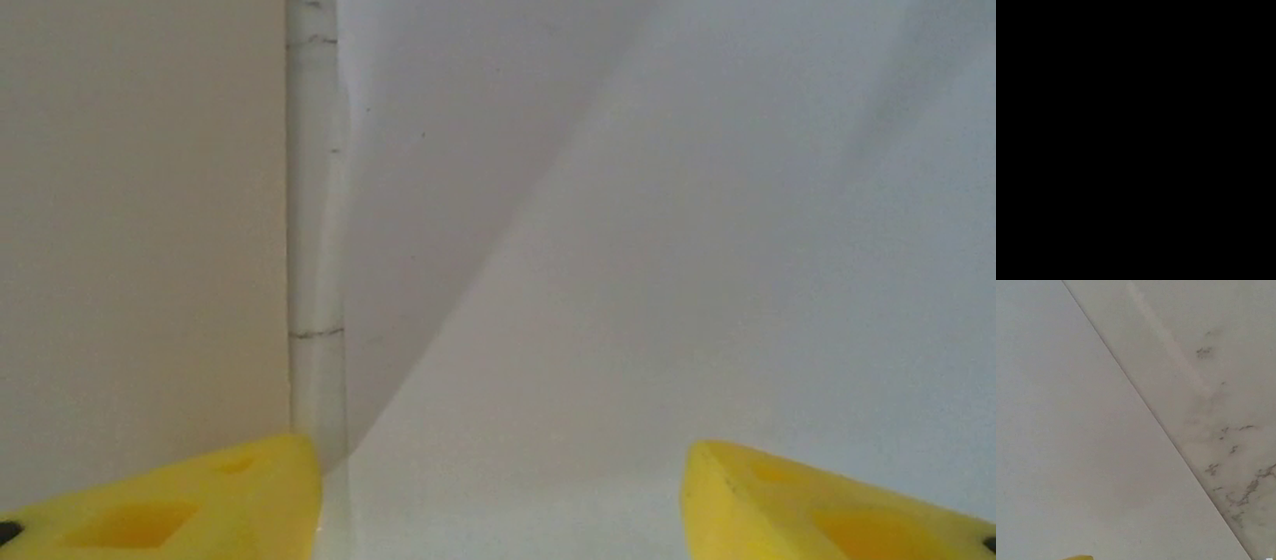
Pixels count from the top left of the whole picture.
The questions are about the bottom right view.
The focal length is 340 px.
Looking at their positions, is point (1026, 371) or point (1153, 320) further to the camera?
point (1026, 371)

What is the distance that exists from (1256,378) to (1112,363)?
0.123 ft

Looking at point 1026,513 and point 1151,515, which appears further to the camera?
point 1026,513

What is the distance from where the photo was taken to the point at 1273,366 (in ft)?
0.249

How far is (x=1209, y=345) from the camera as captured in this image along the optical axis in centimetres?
8.1

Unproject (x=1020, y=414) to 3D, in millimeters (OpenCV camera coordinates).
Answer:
(-35, -2, 111)

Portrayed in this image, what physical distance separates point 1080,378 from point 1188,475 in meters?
0.040

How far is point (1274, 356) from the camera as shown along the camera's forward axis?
0.075m

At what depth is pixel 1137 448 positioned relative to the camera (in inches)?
3.81

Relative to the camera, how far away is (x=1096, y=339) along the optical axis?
0.094 meters

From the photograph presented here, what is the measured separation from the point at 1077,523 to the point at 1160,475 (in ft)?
0.120

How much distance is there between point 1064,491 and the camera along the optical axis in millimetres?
112

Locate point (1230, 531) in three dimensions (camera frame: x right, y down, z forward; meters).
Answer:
(0.026, 0.031, 0.091)

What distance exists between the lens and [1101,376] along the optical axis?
96 millimetres

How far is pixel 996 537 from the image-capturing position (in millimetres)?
132

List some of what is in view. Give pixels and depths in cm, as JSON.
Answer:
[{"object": "white sheet", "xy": [1034, 431], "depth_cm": 11.1}]

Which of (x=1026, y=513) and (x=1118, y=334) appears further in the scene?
(x=1026, y=513)

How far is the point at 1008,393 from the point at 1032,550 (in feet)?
0.188
